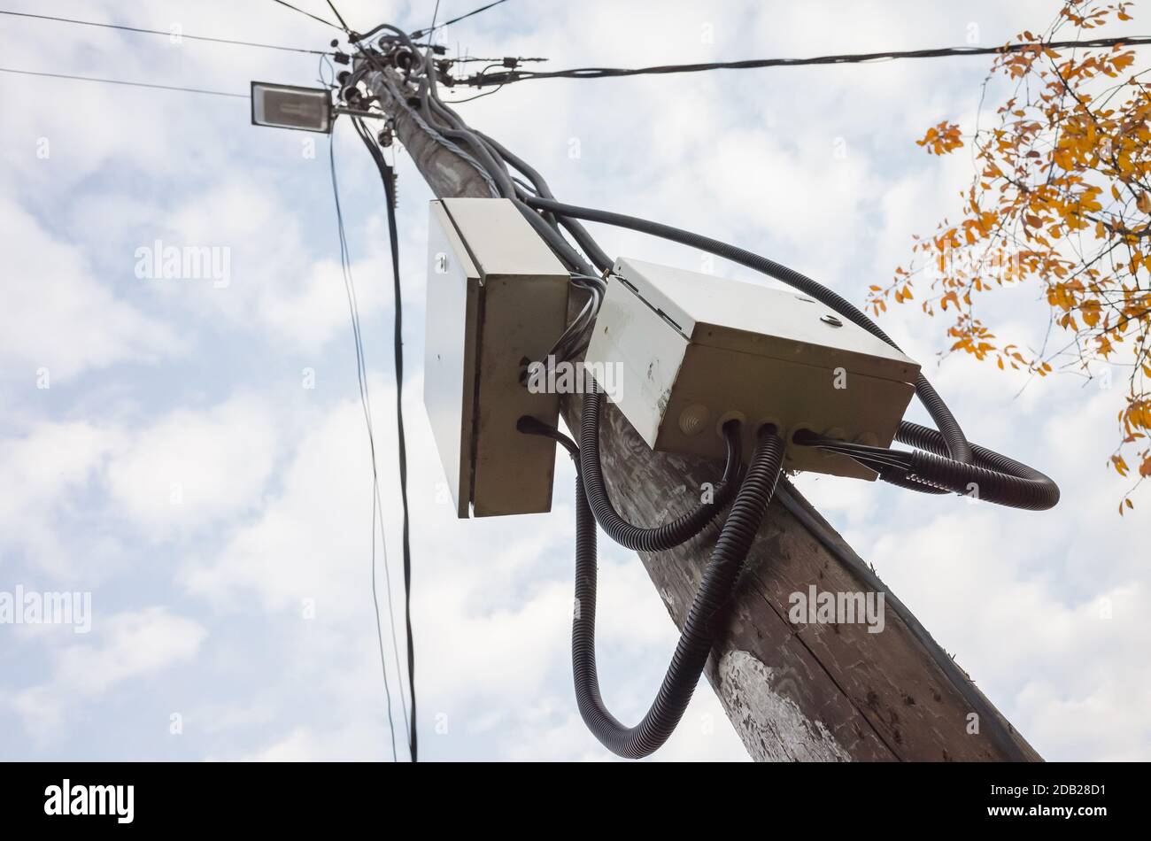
- the white metal box @ column 743, row 366 real-world length: 0.49 metres
- length (the box lid @ column 762, row 320): 0.50 metres
- measured distance the white metal box @ column 743, row 366 to the box lid @ column 762, row 320: 0.11 metres
